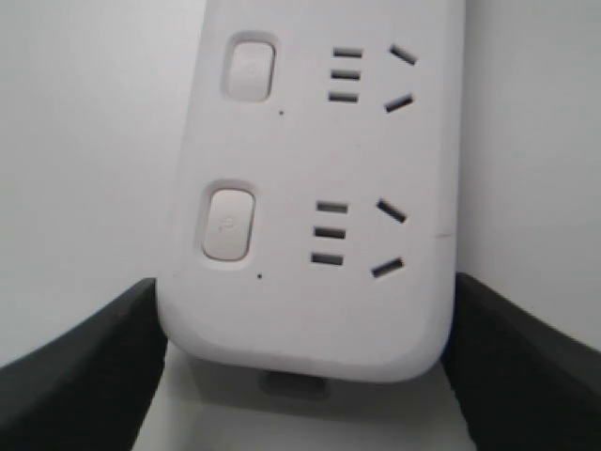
Question: Say which is nearer to the lens: the point at (390, 316) or the point at (84, 384).
Answer: point at (84, 384)

Question: what depth is the power strip @ (310, 187) at
Give it in centimetres.
Answer: 11.2

Question: Tell which is farther away: the point at (540, 436) or the point at (452, 282).
Answer: point at (452, 282)

Question: how far the power strip @ (310, 187) from the point at (452, 282)
Give it in centimetres.
Answer: 4.0

Question: At what distance from the camera does the point at (354, 151) appear, in centimetres?
Answer: 11.4

Question: How far away from the viewer does the point at (334, 344) sit, in centimetres?
Answer: 10.5

